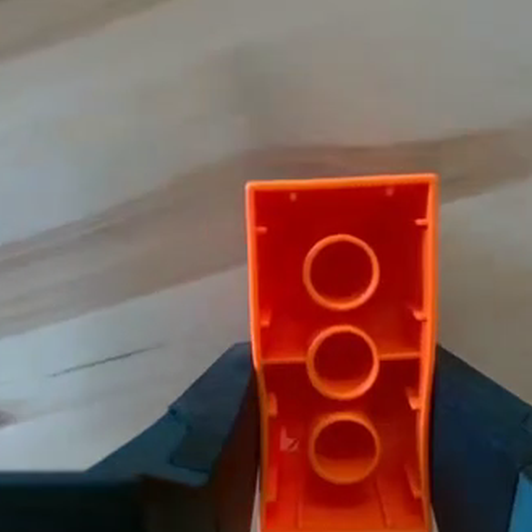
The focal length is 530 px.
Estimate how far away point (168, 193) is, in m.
0.107
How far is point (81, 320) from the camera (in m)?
0.113
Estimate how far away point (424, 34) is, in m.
0.099
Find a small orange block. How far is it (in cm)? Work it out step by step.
Pixel: (342, 233)
Endpoints: (255, 360), (433, 354)
Apparent size = √((433 - 255)² + (360 - 354)²) = 178 px
Actual size ≈ 3.0 cm
Depth = focal length · actual size / apparent size = 530 · 3.0 / 178 = 8.9 cm
